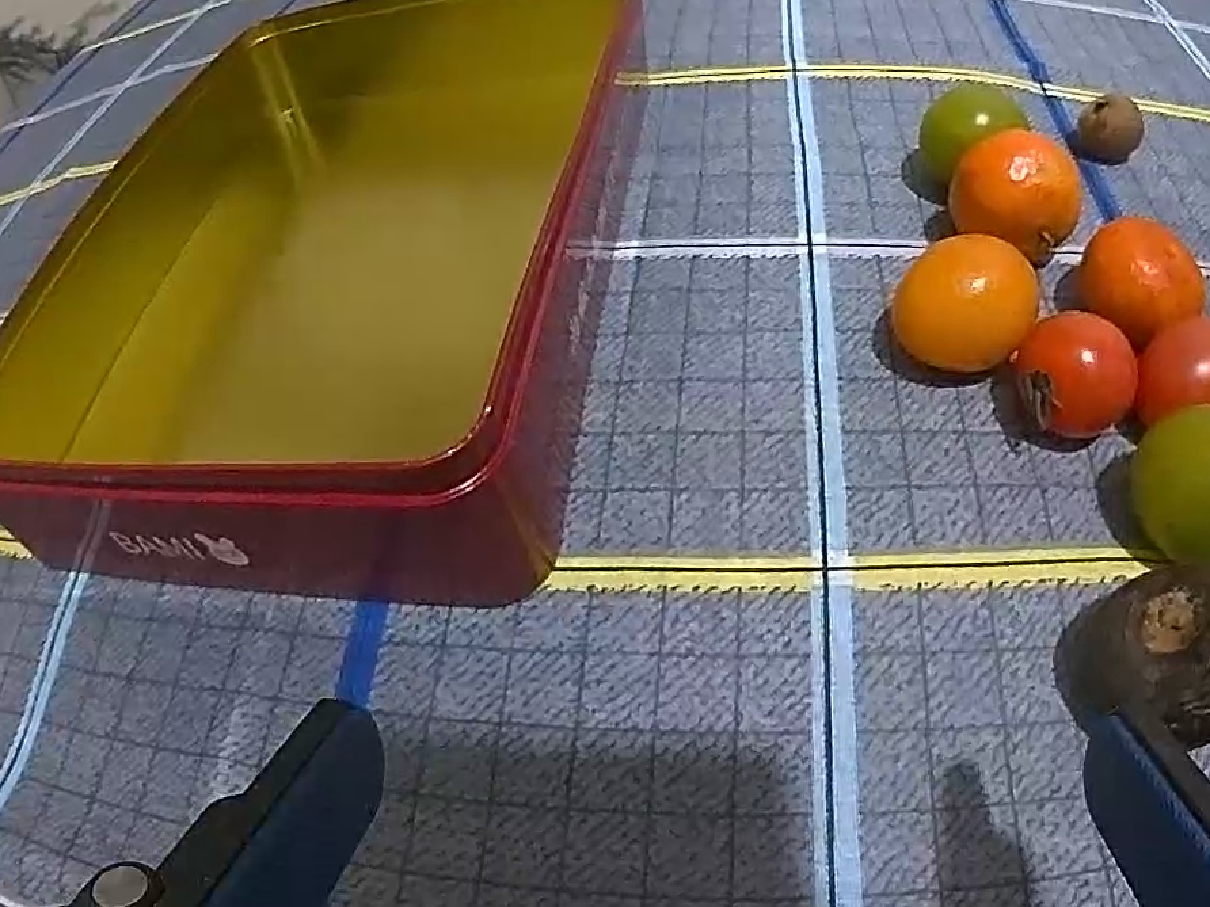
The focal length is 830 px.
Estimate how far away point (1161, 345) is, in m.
0.184
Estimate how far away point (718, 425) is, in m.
0.206
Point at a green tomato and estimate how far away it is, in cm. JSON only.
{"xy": [1205, 467], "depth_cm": 15.6}
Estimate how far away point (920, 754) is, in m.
0.156
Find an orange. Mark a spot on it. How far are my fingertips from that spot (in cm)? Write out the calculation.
Where the fingertips would meet: pixel (726, 677), depth ≈ 13.1 cm
Orange: pixel (965, 301), depth ≈ 19.1 cm
Ahead = object depth − fingertip depth = 19.1 − 13.1 = 6.0 cm
Right of the fingertips ≈ 5.7 cm
Down from the fingertips ≈ -7.3 cm
Straight-line distance = √(ahead² + right² + down²) = √(6.0² + 5.7² + (-7.3)²) = 11.0 cm
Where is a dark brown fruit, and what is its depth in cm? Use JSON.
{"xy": [1183, 644], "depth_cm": 14.1}
